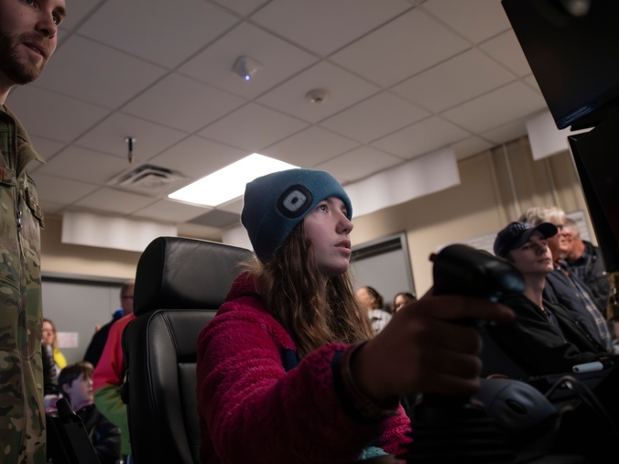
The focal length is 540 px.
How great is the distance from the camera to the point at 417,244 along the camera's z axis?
5.57 meters

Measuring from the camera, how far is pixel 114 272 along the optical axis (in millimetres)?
6171

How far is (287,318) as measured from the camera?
1053 millimetres

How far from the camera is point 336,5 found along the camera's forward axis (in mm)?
2841

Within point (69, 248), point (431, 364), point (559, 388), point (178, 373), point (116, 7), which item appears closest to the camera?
point (431, 364)

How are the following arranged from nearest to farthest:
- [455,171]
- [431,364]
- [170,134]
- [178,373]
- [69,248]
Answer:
[431,364]
[178,373]
[170,134]
[455,171]
[69,248]

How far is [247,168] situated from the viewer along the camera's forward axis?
15.6 ft

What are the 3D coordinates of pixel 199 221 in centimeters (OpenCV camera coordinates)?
(-128, -12, 615)

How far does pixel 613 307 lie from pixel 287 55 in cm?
237

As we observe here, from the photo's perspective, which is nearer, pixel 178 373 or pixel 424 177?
pixel 178 373

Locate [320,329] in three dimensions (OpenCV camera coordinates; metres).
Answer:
(0.02, 0.19, 1.07)

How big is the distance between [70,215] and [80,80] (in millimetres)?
2553

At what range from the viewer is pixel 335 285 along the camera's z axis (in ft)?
4.25

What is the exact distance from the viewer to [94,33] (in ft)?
9.11

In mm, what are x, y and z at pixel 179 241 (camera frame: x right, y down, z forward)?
(-326, 23, 1335)

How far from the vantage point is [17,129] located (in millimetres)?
1043

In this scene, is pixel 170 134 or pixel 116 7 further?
pixel 170 134

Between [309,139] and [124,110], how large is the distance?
4.83 ft

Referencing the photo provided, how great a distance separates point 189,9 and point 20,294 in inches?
85.3

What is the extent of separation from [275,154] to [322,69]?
121cm

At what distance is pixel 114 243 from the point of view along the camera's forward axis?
18.4 feet

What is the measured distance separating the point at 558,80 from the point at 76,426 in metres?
1.04
